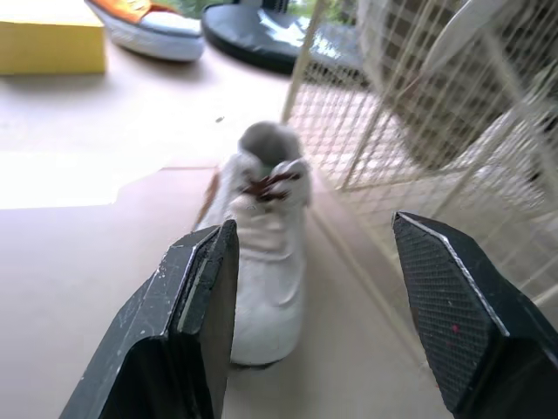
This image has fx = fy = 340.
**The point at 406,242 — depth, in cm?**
I'd estimate 9.5 centimeters.

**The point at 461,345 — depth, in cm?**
I'd estimate 6.5 centimeters.

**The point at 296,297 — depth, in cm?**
I'd estimate 17.8 centimeters.

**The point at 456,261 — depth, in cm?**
I'd estimate 6.8 centimeters.

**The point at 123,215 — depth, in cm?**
I'd estimate 22.7 centimeters.

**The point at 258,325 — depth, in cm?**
I'd estimate 17.5 centimeters.

